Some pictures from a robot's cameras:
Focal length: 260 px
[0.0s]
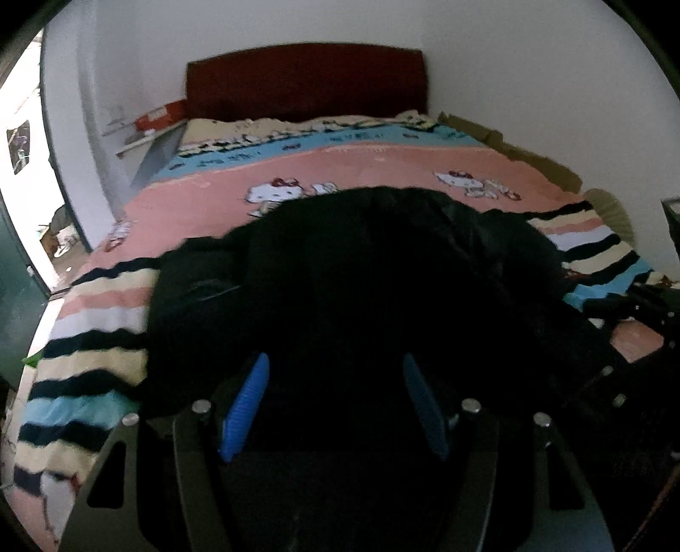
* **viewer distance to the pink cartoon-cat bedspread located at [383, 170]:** 688 mm
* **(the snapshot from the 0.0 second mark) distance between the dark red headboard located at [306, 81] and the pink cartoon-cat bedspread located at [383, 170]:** 956 mm
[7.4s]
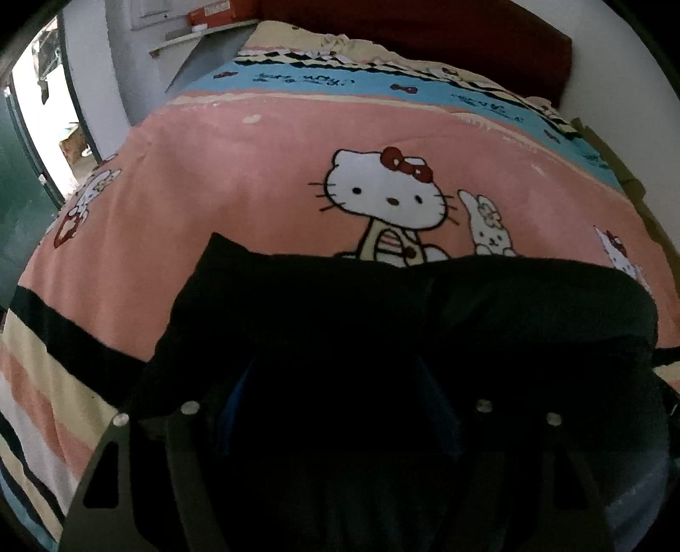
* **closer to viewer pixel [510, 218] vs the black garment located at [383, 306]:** The black garment located at [383, 306]
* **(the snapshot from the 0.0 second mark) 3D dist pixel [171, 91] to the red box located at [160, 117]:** 306 mm
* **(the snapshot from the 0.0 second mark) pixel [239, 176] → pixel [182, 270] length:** 560 mm
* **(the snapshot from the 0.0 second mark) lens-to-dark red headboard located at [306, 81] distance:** 1110 mm
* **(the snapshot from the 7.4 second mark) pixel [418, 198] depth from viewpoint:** 261 mm
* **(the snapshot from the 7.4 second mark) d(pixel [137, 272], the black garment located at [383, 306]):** 196 mm
